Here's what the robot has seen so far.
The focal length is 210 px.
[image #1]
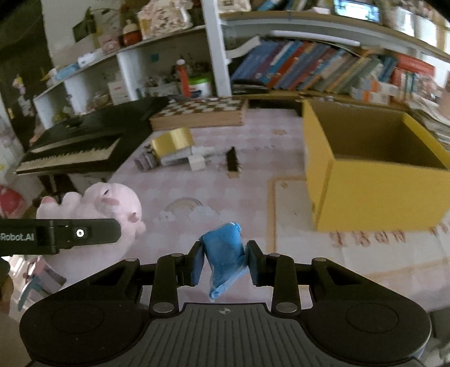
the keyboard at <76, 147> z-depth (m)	0.620
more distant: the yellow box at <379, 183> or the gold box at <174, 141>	gold box
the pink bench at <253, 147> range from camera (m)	0.444
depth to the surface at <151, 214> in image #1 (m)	0.327
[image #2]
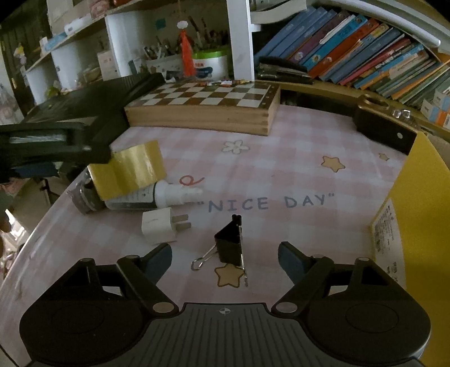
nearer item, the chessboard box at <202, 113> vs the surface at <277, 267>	surface at <277, 267>
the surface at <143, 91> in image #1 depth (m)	0.780
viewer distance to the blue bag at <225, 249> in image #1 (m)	0.123
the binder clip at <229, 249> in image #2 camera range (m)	0.152
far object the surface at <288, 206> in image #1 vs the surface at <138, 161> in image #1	surface at <138, 161> in image #1
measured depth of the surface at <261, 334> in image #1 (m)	0.046
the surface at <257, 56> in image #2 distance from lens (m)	0.391
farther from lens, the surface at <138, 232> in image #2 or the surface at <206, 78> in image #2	surface at <206, 78> in image #2
